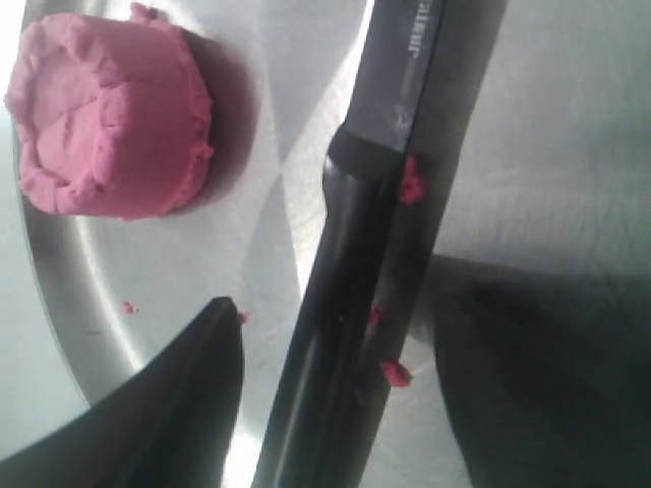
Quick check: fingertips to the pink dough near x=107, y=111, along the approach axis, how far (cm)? 3.7 cm.
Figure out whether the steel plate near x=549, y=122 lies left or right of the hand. Right.
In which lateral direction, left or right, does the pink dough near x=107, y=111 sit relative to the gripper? Left.
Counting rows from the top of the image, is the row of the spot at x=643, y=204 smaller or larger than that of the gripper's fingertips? Smaller.
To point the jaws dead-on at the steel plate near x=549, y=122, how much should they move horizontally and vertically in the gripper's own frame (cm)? Right: 4.7 cm; up: 5.6 cm.
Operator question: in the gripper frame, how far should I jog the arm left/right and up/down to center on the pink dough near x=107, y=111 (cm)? Left: 5.9 cm; up: 5.4 cm.
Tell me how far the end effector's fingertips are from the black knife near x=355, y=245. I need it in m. 0.032 m.
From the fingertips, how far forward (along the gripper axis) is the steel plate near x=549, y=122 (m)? 0.008 m.
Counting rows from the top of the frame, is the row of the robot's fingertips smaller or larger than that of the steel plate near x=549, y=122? Larger.
